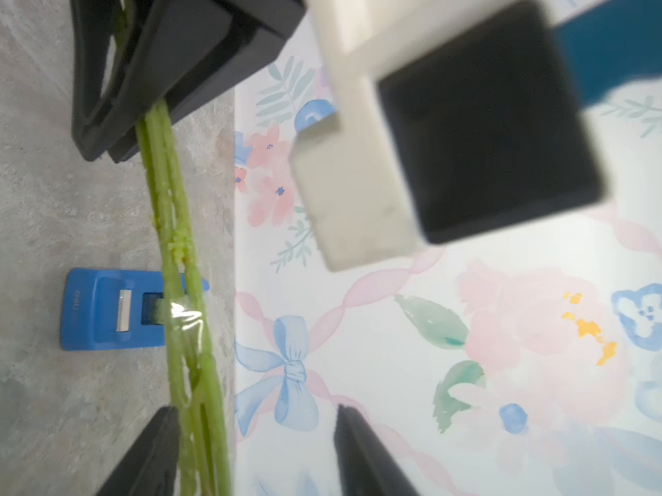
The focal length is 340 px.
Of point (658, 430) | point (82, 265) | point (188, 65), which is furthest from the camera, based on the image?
point (658, 430)

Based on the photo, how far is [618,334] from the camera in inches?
17.28

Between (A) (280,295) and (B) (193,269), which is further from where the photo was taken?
(A) (280,295)

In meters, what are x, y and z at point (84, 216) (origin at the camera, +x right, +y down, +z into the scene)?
(-0.177, -0.021, 0.215)

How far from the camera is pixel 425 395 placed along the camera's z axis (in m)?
0.459

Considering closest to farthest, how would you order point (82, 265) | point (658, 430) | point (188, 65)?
point (188, 65) → point (82, 265) → point (658, 430)

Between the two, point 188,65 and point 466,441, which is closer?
point 188,65

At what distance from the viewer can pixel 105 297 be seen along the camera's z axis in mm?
200

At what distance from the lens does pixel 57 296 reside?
19.5 centimetres

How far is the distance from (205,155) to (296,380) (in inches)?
12.08

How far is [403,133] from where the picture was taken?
6.0 centimetres

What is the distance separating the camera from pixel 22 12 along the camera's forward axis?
0.558 feet

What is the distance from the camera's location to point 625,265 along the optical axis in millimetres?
441

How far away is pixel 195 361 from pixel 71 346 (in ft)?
0.519

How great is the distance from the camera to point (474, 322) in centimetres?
45.8

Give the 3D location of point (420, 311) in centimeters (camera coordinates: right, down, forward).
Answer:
(10.5, 7.3, 46.5)

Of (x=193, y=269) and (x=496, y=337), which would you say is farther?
(x=496, y=337)

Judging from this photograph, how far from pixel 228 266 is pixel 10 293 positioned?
0.278 metres

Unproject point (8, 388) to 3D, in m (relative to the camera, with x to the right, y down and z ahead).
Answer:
(-0.182, 0.076, 0.165)

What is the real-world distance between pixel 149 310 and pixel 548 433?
44.4 cm

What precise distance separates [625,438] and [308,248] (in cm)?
38.3

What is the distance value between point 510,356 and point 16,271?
0.486 m

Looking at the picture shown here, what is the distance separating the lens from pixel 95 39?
101 mm
